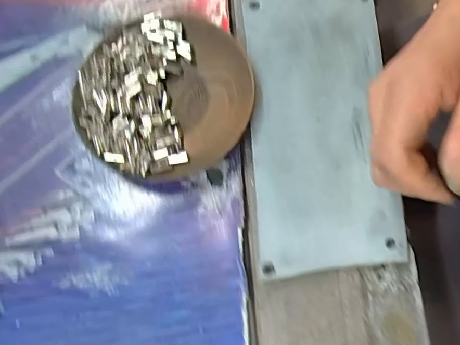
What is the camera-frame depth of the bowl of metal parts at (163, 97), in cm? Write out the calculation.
Opposite edges: (71, 97), (255, 97)
Physical size across the line of sight ≈ 12.3 cm
Size in the image = 255 - 71 = 184 px
Focal length ≈ 400 px
Depth = focal length × physical size / size in the image = 400 × 12.3 / 184 = 26.7 cm
